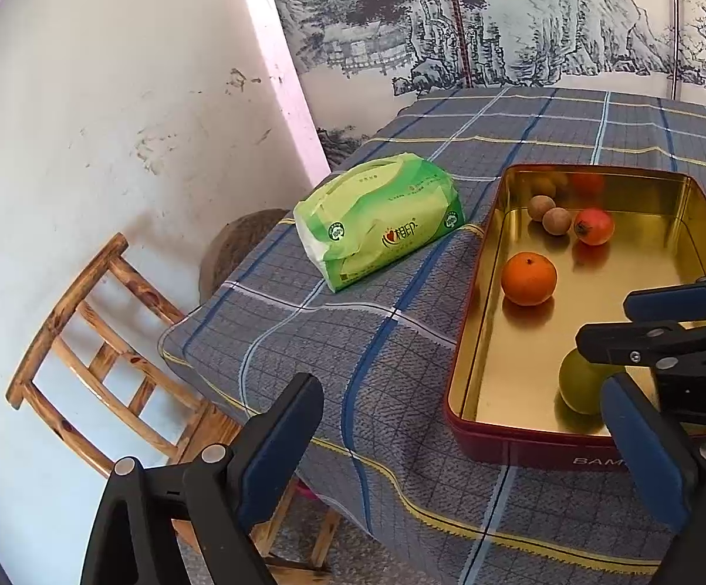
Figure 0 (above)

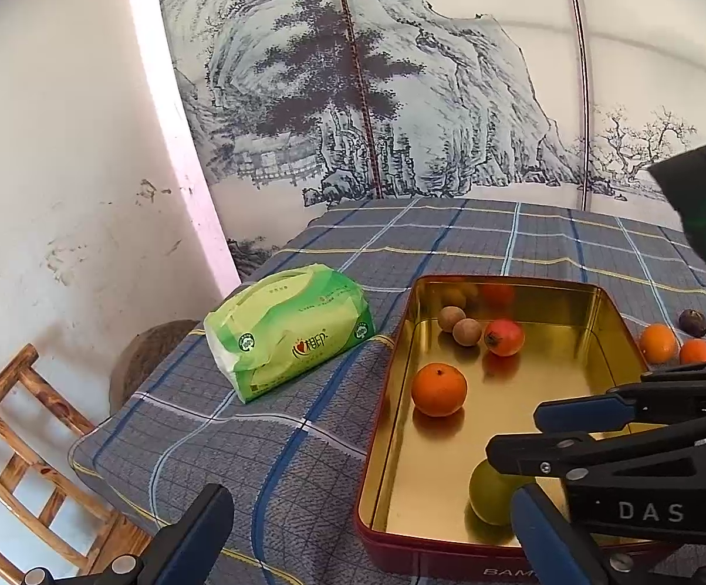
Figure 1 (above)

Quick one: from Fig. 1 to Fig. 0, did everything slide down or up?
Up.
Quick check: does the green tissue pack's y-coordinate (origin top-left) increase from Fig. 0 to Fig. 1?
Yes.
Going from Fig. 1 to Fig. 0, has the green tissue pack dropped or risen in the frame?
Risen.
